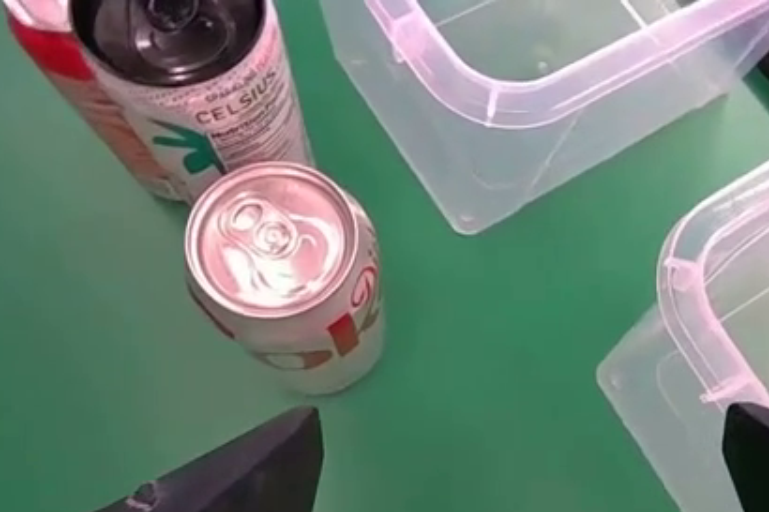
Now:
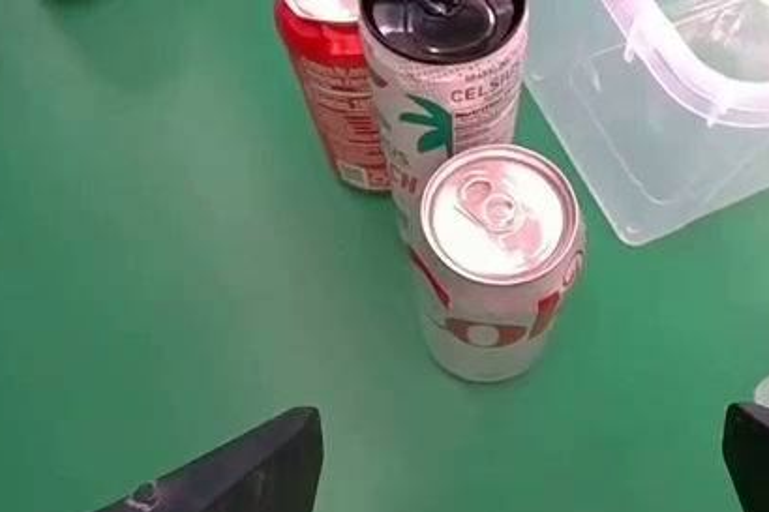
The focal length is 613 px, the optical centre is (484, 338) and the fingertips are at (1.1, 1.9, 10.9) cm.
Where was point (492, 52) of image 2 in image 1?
[232, 66]
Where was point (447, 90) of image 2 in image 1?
[189, 113]
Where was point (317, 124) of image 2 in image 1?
[100, 135]
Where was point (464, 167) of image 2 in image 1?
[230, 192]
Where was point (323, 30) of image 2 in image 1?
[63, 42]
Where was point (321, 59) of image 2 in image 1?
[70, 71]
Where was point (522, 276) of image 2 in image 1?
[302, 305]
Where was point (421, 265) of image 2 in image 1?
[200, 300]
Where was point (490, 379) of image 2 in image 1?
[326, 392]
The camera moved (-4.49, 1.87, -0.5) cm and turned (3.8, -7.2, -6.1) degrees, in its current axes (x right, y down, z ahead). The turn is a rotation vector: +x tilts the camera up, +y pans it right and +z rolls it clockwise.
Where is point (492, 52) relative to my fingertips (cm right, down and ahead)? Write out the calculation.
Match in image 1: (232, 66)
Lens distortion: small
Without the rotation = (232, 66) rotated by (-3.8, 7.2, 6.1) degrees = (349, 103)
Parallax in x = 349 − 492 = -143 px
Pixels from centre = 349 − 484 = -135 px
Depth = (focal length × move right − pixels from centre × move ahead) / parallax = (613 × (-4.49) − (-135) × (-0.5)) / (-143) = (-2752.37 − 67.5) / (-143) = -2819.87 / (-143) = 19.7 cm
Right of the camera = (x − centre x) × depth / focal length = (492 − 484) × 19.7 / 613 = 0.3 cm
Down from the camera = (y − centre y) × depth / focal length = (52 − 338) × 19.7 / 613 = -9.2 cm
Offset = (right, down, depth) − fingertips = (0.3, -9.2, 19.7) − (1.1, 1.9, 10.9) = (-0.8, -11.1, 8.8) cm
Would the fingertips close on that exact spot? no
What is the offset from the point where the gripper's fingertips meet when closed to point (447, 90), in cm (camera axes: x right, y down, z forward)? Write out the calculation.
Match in image 1: (189, 113)
Lens distortion: small
Without the rotation = (189, 113) rotated by (-3.8, 7.2, 6.1) degrees = (305, 144)
Parallax in x = 305 − 447 = -142 px
Pixels from centre = 305 − 484 = -179 px
Depth = (focal length × move right − pixels from centre × move ahead) / parallax = (613 × (-4.49) − (-179) × (-0.5)) / (-142) = (-2752.37 − 89.5) / (-142) = -2841.87 / (-142) = 20.0 cm
Right of the camera = (x − centre x) × depth / focal length = (447 − 484) × 20.0 / 613 = -1.2 cm
Down from the camera = (y − centre y) × depth / focal length = (90 − 338) × 20.0 / 613 = -8.1 cm
Offset = (right, down, depth) − fingertips = (-1.2, -8.1, 20.0) − (1.1, 1.9, 10.9) = (-2.3, -10.0, 9.1) cm
Would the fingertips close on that exact spot? no
